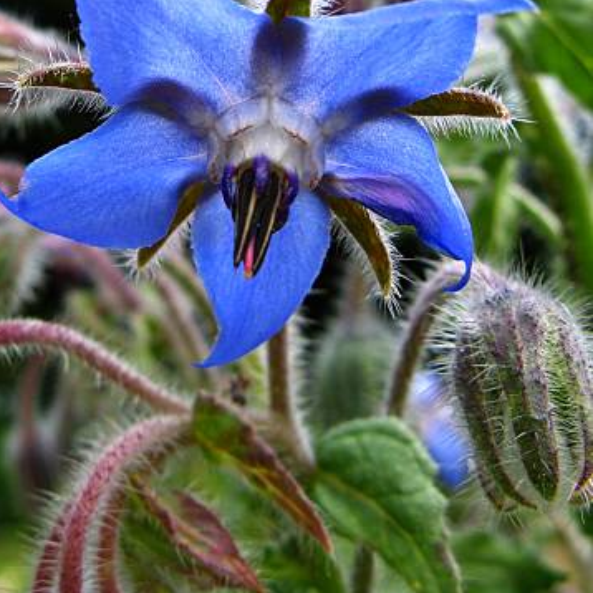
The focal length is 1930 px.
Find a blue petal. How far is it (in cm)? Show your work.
Position in the image: (390, 50)
Edges: (280, 90), (529, 0)
Span in the image = sqrt((529 - 280)^2 + (90 - 0)^2) = 265 px
Physical span ≈ 1.2 cm
Distance = focal length * physical span / span in the image = 1930 * 1.2 / 265 = 8.7 cm
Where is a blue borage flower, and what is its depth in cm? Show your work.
Position in the image: (249, 123)
Edges: (105, 93), (433, 153)
Span in the image = sqrt((433 - 105)^2 + (153 - 93)^2) = 333 px
Physical span ≈ 1.5 cm
Distance = focal length * physical span / span in the image = 1930 * 1.5 / 333 = 8.7 cm
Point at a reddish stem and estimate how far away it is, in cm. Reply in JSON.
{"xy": [43, 340], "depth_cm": 10.6}
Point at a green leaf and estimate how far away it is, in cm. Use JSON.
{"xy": [395, 514], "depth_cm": 10.3}
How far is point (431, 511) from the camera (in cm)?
10.2
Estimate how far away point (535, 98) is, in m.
0.126
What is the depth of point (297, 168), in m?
0.091
